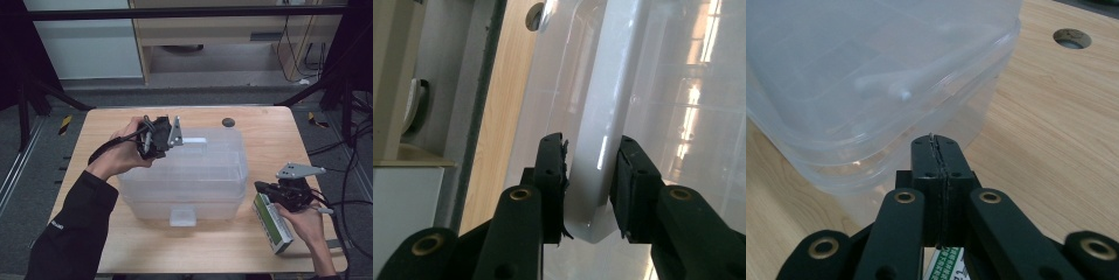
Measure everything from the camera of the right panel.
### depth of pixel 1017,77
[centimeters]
32.6 cm

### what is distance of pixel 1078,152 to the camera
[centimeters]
26.1 cm

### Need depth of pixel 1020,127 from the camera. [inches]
11.0 in

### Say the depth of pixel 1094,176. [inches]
9.7 in

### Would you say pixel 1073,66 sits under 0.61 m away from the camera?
yes

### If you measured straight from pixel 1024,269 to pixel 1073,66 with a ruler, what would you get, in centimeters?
35.2 cm

